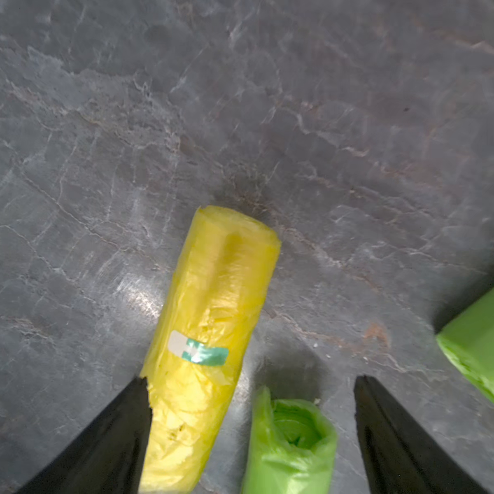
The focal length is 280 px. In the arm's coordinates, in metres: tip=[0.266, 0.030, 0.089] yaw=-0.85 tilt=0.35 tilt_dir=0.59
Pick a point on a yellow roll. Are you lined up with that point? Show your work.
Yellow roll: pixel (232, 248)
Spot straight below the gripper: (244, 339)
Error right in the image ≈ -0.006 m
Error up in the image ≈ 0.043 m
Image right, in the arm's axes = (cos(yaw), sin(yaw)) = (cos(-0.85), sin(-0.85)) = (0.660, -0.751)
Image up, in the arm's axes = (-sin(yaw), cos(yaw)) = (0.751, 0.660)
Move = error right · image right + error up · image up = -0.006 · (0.660, -0.751) + 0.043 · (0.751, 0.660) = (0.028, 0.033) m
New position = tip + move = (0.266, 0.030) + (0.028, 0.033) = (0.294, 0.063) m
Distance to move = √(0.028² + 0.033²) = 0.043 m
Lined up (within 0.02 m)? 0.043 ≥ 0.02, so no
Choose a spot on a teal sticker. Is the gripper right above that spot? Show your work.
Teal sticker: pixel (188, 348)
Spot straight below the gripper: (244, 339)
Error right in the image ≈ -0.027 m
Error up in the image ≈ -0.002 m
Image right, in the arm's axes = (cos(yaw), sin(yaw)) = (cos(-0.85), sin(-0.85)) = (0.660, -0.751)
Image up, in the arm's axes = (-sin(yaw), cos(yaw)) = (0.751, 0.660)
Move = error right · image right + error up · image up = -0.027 · (0.660, -0.751) + (-0.002) · (0.751, 0.660) = (-0.019, 0.019) m
New position = tip + move = (0.266, 0.030) + (-0.019, 0.019) = (0.247, 0.049) m
Distance to move = √((-0.019)² + 0.019²) = 0.027 m
Lined up (within 0.02 m)? 0.027 ≥ 0.02, so no
